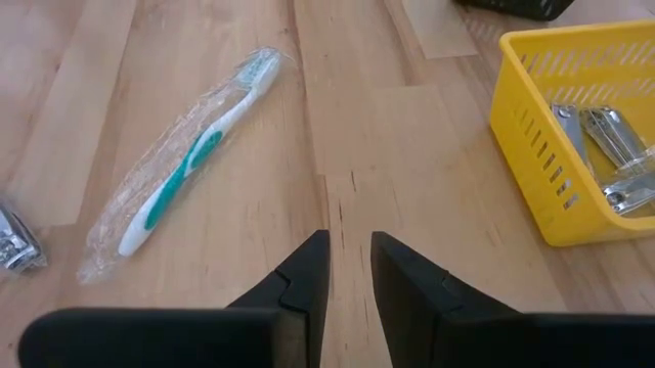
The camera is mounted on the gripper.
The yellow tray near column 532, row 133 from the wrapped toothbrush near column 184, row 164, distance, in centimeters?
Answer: Just about 18.7 centimeters.
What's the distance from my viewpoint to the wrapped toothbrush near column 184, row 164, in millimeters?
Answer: Around 193 millimeters.
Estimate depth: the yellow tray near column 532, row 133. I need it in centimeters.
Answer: Close to 16.3 centimeters.
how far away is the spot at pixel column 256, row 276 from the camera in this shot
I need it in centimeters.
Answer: 16.9 centimeters or so.
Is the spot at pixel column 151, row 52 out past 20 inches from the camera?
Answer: No.
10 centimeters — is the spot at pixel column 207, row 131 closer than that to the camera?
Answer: No.
